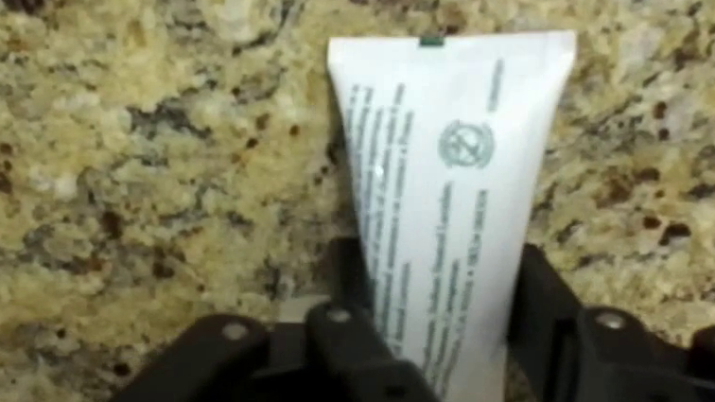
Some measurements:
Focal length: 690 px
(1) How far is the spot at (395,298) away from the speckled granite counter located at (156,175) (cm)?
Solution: ~6.4 centimetres
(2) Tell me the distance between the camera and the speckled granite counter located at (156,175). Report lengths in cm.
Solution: ~16.4 centimetres
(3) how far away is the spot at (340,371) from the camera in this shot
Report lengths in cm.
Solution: ~10.2 centimetres
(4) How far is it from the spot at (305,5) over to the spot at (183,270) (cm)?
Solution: ~7.0 centimetres
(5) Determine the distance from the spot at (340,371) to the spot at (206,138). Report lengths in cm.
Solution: ~8.0 centimetres
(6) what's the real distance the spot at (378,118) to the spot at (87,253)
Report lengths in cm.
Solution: ~7.8 centimetres
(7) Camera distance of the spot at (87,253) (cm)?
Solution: ~16.6 centimetres
